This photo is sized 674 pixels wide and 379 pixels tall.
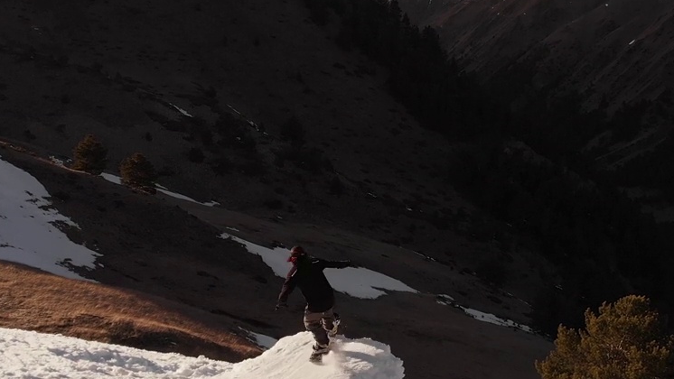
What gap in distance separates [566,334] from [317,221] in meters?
37.9

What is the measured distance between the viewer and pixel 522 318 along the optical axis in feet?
175

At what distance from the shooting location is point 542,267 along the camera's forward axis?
71.8 metres

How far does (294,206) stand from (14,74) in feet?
102

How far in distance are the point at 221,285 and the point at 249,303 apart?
237 centimetres

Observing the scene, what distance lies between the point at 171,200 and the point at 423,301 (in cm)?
1918

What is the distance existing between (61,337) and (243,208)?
146 ft

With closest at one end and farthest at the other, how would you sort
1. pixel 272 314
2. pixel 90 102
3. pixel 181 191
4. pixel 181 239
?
pixel 272 314, pixel 181 239, pixel 181 191, pixel 90 102

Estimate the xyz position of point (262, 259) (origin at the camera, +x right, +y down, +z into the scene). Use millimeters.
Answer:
(-4228, 4079, 42523)

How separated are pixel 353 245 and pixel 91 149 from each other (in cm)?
1923

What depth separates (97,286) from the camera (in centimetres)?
2905

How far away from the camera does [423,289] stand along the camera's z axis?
161 ft

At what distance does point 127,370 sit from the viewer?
14378 millimetres

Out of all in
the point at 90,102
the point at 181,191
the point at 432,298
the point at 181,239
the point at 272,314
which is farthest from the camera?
the point at 90,102

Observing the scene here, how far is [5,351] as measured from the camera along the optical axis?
46.9 ft

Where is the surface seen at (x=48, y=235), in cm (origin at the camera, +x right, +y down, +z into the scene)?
(-1297, 213, 3455)

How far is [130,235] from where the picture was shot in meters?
38.2

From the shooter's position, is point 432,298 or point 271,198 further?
point 271,198

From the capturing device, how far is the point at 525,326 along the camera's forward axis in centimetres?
5144

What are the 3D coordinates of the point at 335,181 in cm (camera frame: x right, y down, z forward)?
(-2, -73, 7096)

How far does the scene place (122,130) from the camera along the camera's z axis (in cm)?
6901

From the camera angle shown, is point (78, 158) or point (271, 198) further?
point (271, 198)

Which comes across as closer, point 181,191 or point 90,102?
point 181,191
